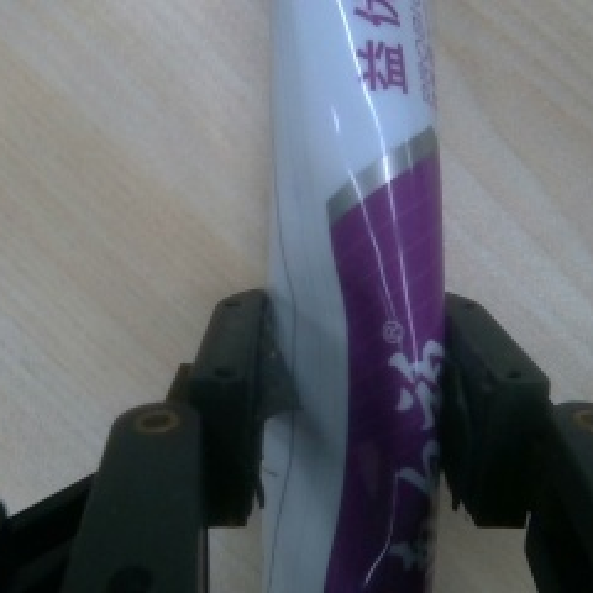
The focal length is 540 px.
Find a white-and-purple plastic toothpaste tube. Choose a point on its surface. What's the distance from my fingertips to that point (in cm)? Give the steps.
Where the fingertips would meet: at (335, 327), depth ~ 11.2 cm
White-and-purple plastic toothpaste tube: at (349, 468), depth ~ 7.9 cm
Forward = object depth - fingertip depth = 7.9 - 11.2 = -3.3 cm
Right of the fingertips ~ 0.0 cm
Down from the fingertips ~ 1.9 cm
Total distance = sqrt(forward**2 + right**2 + down**2) = sqrt((-3.3)**2 + 0.0**2 + 1.9**2) = 3.8 cm
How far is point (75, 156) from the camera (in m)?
0.116
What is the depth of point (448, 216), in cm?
11.3
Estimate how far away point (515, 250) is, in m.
0.113
